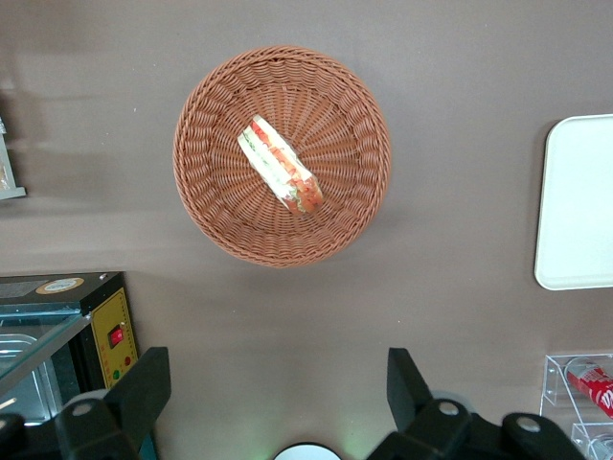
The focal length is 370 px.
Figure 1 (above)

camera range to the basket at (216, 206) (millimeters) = 552
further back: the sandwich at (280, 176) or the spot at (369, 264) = spot at (369, 264)
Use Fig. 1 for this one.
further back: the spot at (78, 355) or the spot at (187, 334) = spot at (187, 334)
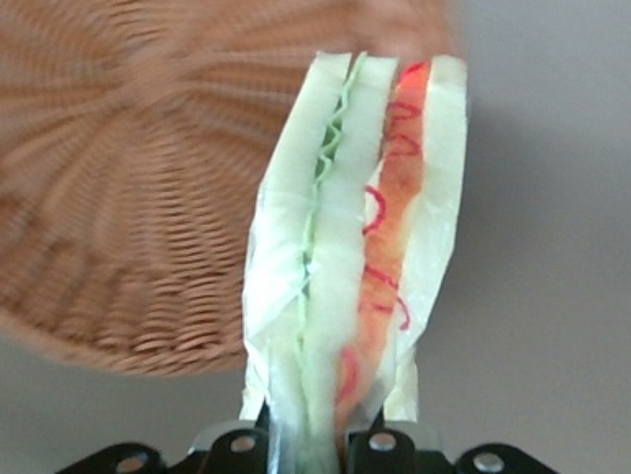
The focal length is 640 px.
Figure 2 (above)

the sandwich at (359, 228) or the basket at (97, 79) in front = sandwich
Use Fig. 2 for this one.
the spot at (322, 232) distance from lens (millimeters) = 148
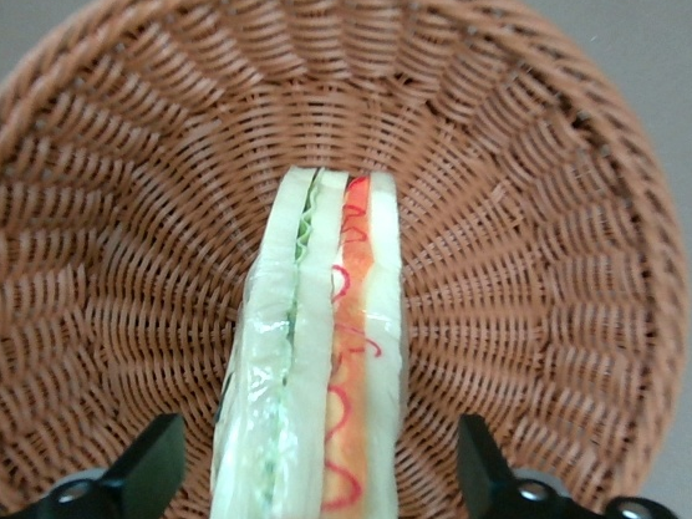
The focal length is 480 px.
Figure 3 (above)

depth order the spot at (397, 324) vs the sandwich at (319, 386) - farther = spot at (397, 324)
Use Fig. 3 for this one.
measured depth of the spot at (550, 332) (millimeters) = 230
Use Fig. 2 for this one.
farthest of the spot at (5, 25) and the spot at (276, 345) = spot at (5, 25)
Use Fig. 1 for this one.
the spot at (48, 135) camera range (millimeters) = 550
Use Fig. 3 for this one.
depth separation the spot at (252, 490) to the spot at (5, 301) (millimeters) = 70
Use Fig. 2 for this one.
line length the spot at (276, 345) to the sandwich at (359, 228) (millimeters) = 33
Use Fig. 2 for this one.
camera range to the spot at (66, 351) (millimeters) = 329
